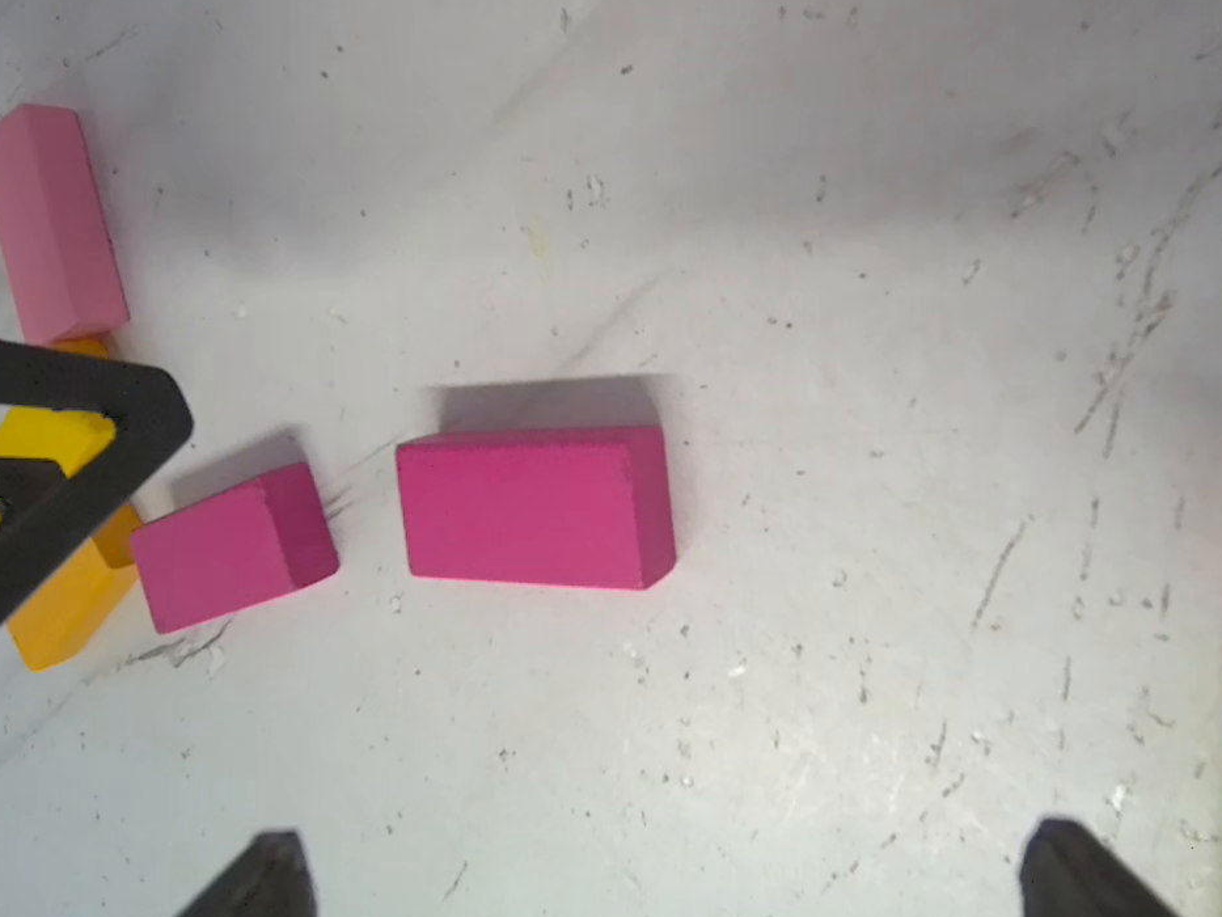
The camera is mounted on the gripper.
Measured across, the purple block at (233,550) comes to 2.8 cm.
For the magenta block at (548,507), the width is 3.0 cm.
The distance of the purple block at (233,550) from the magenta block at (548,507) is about 10.1 cm.
